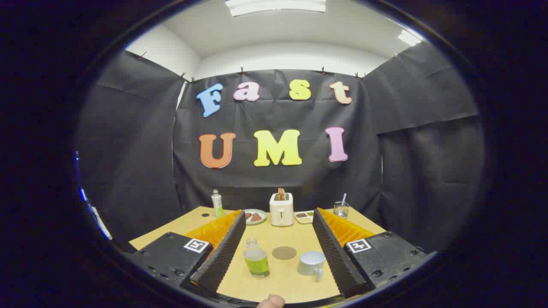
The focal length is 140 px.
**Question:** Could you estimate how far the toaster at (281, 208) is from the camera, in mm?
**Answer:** I'd say 657 millimeters.

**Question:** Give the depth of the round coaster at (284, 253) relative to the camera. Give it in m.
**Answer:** Estimated at 0.396 meters.

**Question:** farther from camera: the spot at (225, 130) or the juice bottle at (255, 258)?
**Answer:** That would be the spot at (225, 130).

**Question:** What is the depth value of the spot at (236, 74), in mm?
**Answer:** Approximately 1061 millimeters.

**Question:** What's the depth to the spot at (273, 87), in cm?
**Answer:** 104.2 centimeters.

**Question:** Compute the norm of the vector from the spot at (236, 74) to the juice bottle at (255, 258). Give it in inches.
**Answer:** Around 58.7 inches, point to point.

